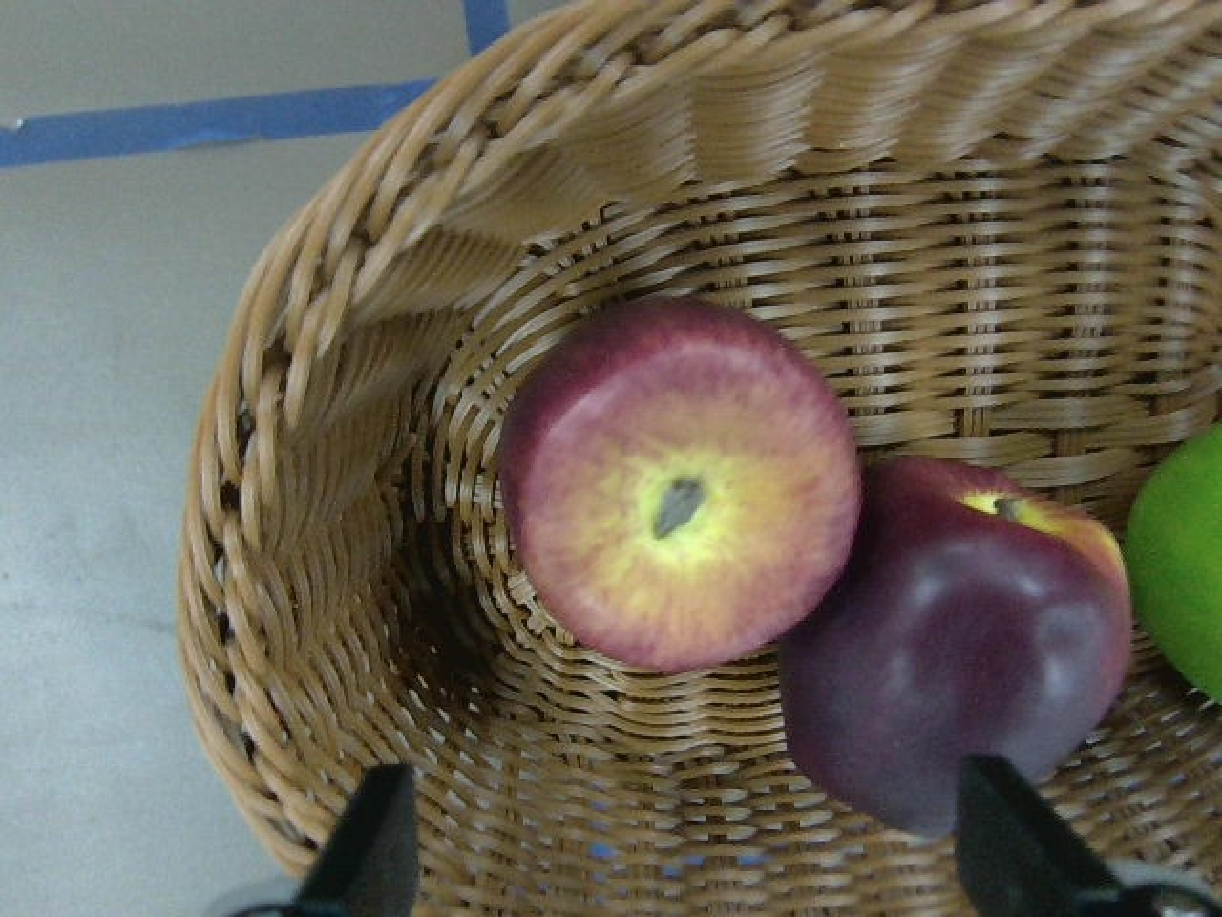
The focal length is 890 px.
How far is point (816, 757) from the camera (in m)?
0.215
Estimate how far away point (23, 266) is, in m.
0.206
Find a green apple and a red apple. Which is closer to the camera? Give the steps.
Green apple: pixel (1173, 535), depth ≈ 22.7 cm
Red apple: pixel (680, 476), depth ≈ 17.4 cm
Compare the depths: 17.4 < 22.7
Closer to the camera: red apple
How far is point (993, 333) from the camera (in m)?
0.241
